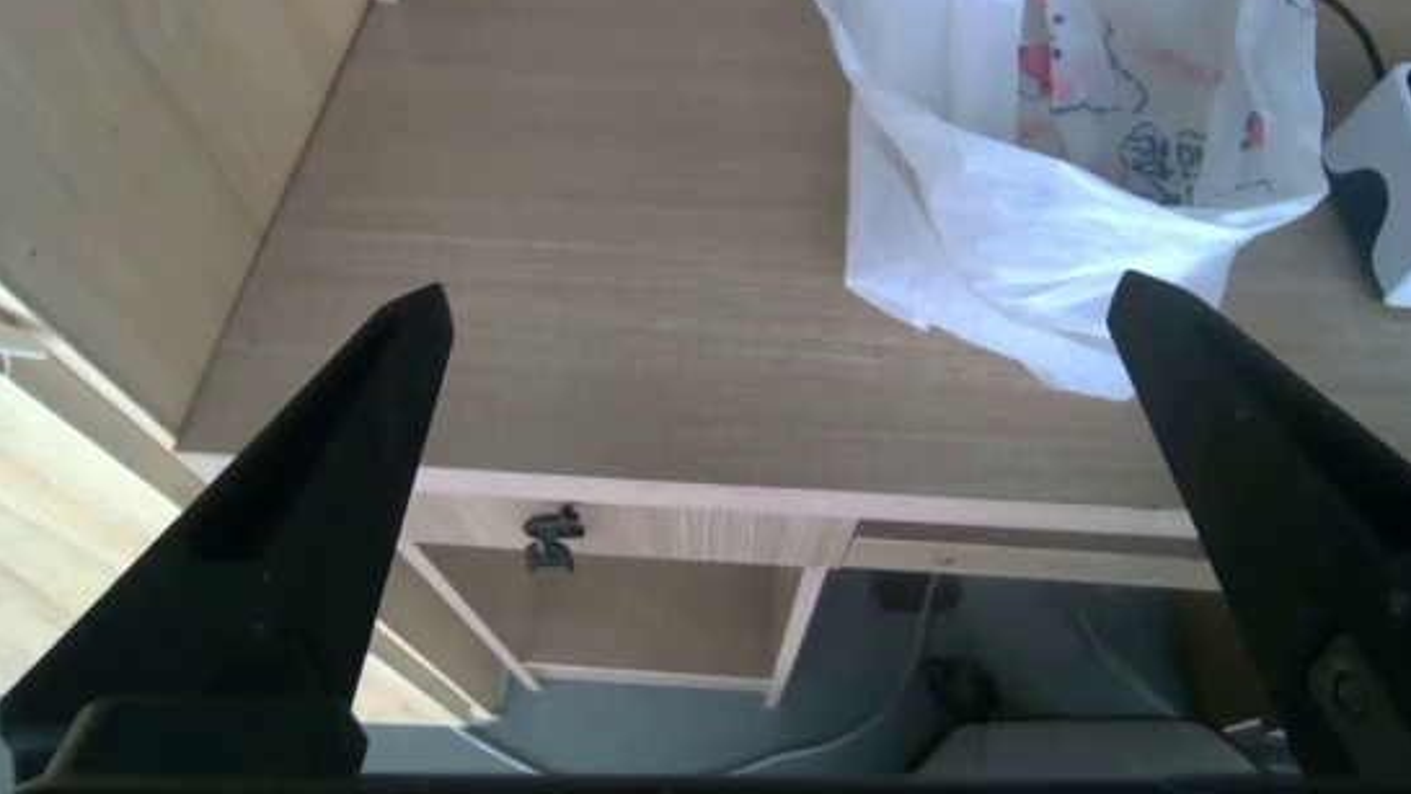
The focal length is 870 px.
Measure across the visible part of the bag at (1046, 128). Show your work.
True span ≈ 20.5 cm
Edges: (850, 141), (1320, 112)
Span in the image = √((1320 − 850)² + (141 − 112)²) = 471 px
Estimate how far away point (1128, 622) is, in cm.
99.7
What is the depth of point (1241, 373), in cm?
9.8
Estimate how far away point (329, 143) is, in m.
0.47
